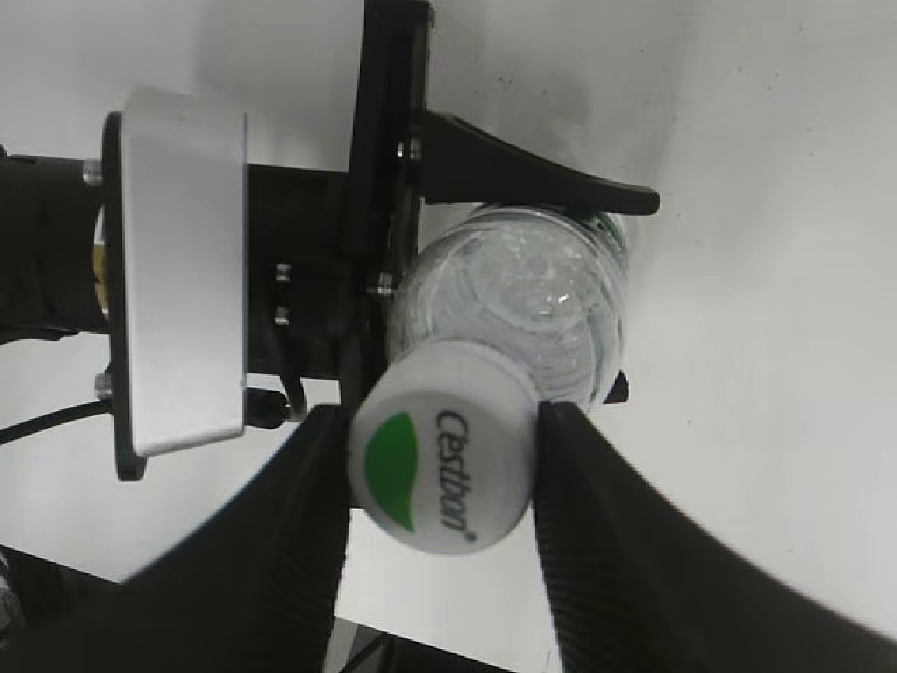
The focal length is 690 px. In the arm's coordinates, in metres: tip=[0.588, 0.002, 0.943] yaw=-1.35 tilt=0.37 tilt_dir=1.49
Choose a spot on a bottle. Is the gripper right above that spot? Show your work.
Bottle: pixel (506, 316)
Going straight down, the gripper lands at: (445, 455)
Gap right in the image ≈ 0.003 m
Gap up in the image ≈ 0.016 m
Image right, in the arm's axes = (cos(yaw), sin(yaw)) = (cos(-1.35), sin(-1.35)) = (0.219, -0.976)
Image up, in the arm's axes = (-sin(yaw), cos(yaw)) = (0.976, 0.219)
Move = gap right × image right + gap up × image up = 0.003 × (0.219, -0.976) + 0.016 × (0.976, 0.219) = (0.016, 0.001) m
Goal = tip + move = (0.588, 0.002) + (0.016, 0.001) = (0.604, 0.003) m
Distance to move = √(0.016² + 0.001²) = 0.016 m
Lined up (within 0.02 m)? 0.016 < 0.02, so yes
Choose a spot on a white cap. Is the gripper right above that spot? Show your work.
White cap: pixel (443, 431)
Going straight down, the gripper lands at: (445, 455)
Gap right in the image ≈ 0.005 m
Gap up in the image ≈ 0.013 m
Image right, in the arm's axes = (cos(yaw), sin(yaw)) = (cos(-1.35), sin(-1.35)) = (0.219, -0.976)
Image up, in the arm's axes = (-sin(yaw), cos(yaw)) = (0.976, 0.219)
Move = gap right × image right + gap up × image up = 0.005 × (0.219, -0.976) + 0.013 × (0.976, 0.219) = (0.014, -0.002) m
Goal = tip + move = (0.588, 0.002) + (0.014, -0.002) = (0.602, 0.000) m
Distance to move = √(0.014² + (-0.002)²) = 0.014 m
Lined up (within 0.02 m)? 0.014 < 0.02, so yes
